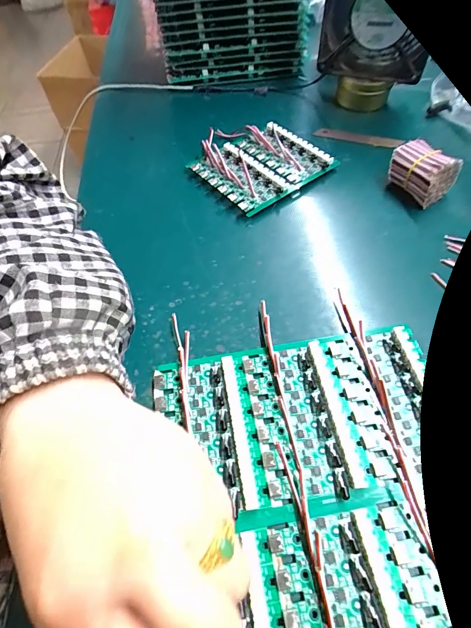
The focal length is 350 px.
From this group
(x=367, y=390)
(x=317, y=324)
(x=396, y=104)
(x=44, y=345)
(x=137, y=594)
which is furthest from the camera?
(x=396, y=104)

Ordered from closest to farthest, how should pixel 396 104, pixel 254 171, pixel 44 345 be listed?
pixel 44 345, pixel 254 171, pixel 396 104

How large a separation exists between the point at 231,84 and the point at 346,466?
0.479 meters

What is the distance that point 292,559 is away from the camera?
7.31 inches

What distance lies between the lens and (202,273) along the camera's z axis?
0.986 ft

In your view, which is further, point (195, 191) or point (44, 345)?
point (195, 191)

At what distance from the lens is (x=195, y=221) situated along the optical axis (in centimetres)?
34.9

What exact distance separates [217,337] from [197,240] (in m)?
0.110

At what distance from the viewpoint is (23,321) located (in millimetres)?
161

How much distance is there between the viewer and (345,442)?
0.212 metres

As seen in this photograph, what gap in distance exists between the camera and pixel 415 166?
0.314m

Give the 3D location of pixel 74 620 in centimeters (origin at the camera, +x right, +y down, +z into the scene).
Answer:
(-4.6, 8.7, 9.9)

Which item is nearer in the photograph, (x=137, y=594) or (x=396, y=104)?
(x=137, y=594)

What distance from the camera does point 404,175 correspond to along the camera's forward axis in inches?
12.80

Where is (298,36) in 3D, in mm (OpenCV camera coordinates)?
(80, -352, 445)

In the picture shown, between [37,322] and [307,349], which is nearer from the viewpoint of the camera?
[37,322]

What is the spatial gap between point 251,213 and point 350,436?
0.215m

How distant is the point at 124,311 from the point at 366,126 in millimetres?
359

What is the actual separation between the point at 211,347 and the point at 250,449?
3.08 inches

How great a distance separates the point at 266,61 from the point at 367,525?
20.16 inches

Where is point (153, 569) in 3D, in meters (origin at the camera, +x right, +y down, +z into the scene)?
(-0.025, 0.080, 0.108)

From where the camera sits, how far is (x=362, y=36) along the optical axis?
36.4cm

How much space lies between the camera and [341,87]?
41.5 centimetres
